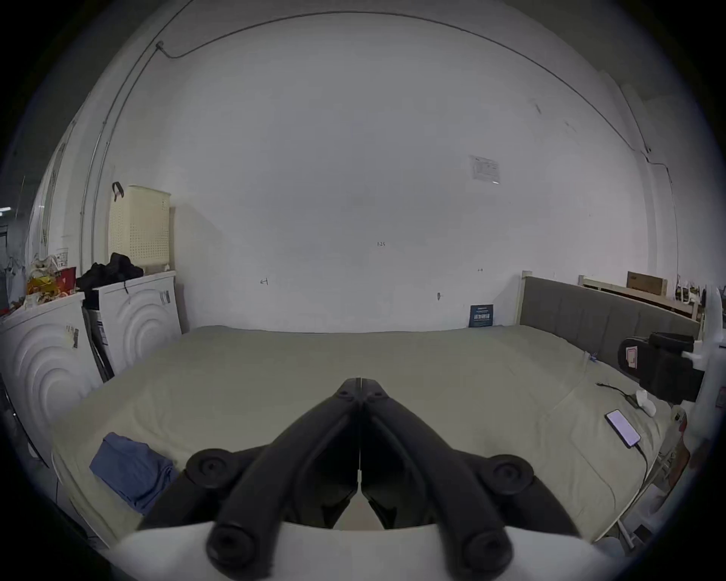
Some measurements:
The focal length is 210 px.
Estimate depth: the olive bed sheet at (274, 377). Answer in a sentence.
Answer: The image puts the olive bed sheet at (274, 377) at a depth of 64 centimeters.
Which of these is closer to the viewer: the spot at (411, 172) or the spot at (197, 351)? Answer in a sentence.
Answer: In the comparison between the spot at (411, 172) and the spot at (197, 351), the closer to the camera is the spot at (197, 351).
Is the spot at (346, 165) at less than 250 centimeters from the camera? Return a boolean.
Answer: True
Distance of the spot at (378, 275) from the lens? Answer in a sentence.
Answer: The spot at (378, 275) appears at a camera distance of 113 centimeters.
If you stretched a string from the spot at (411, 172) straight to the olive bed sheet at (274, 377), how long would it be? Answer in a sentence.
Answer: The vector from the spot at (411, 172) to the olive bed sheet at (274, 377) has a length of 117 centimeters.
